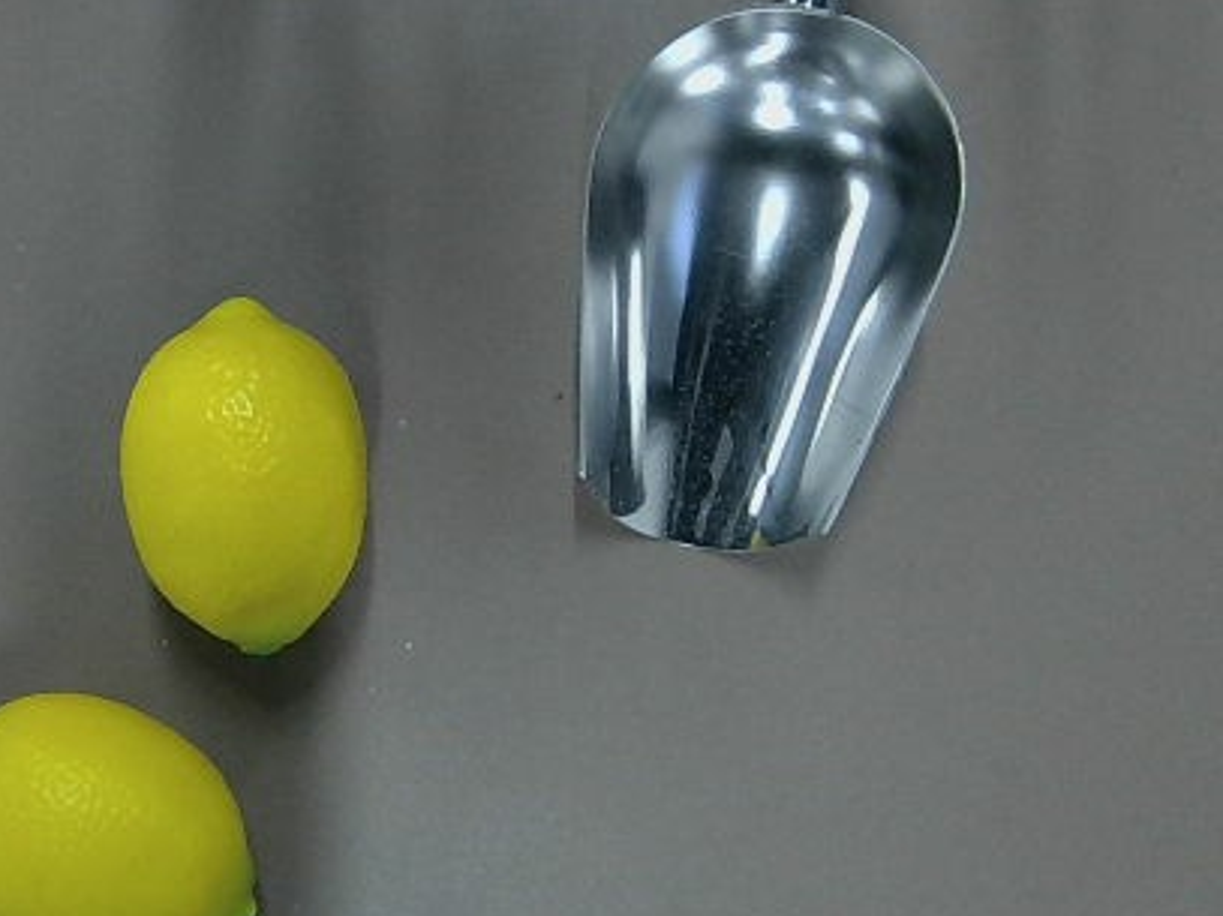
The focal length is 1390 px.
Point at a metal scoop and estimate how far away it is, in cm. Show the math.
Position in the image: (767, 322)
Edges: (658, 54), (963, 165)
Apparent span = √((963 - 658)² + (165 - 54)²) = 325 px
Real span ≈ 8.4 cm
Depth = focal length · real span / apparent span = 1390 · 8.4 / 325 = 35.9 cm
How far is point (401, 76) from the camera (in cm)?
41.4
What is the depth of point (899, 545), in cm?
39.2
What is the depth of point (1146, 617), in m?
0.39
